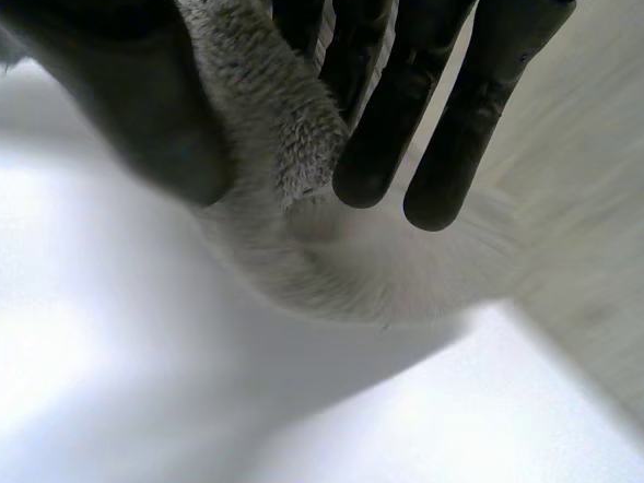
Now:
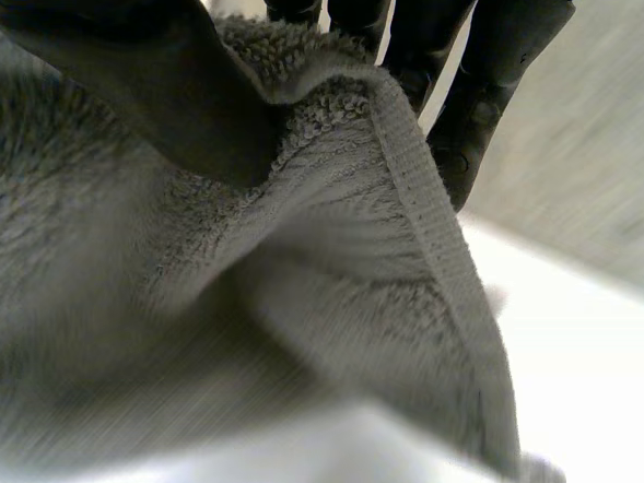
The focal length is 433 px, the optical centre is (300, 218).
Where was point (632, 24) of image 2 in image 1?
out of view
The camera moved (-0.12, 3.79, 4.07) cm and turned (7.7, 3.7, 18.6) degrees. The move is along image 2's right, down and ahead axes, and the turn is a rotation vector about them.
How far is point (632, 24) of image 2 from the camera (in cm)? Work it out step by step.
Same point in image 1: out of view, so can't triangulate
Depth by eye ~ 46.5 cm
